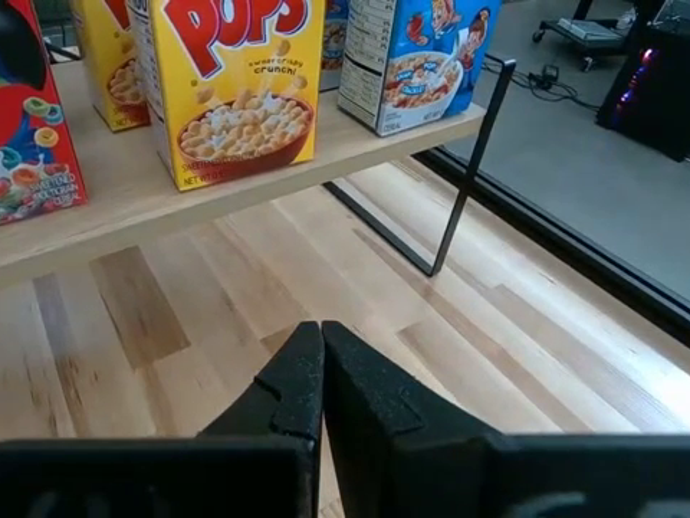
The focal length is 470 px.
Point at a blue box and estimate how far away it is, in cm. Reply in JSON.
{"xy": [417, 41], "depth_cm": 23.4}
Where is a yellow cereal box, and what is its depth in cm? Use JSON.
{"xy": [232, 51], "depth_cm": 18.7}
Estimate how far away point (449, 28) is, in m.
0.240
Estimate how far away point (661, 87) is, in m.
2.239
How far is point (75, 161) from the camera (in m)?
0.191
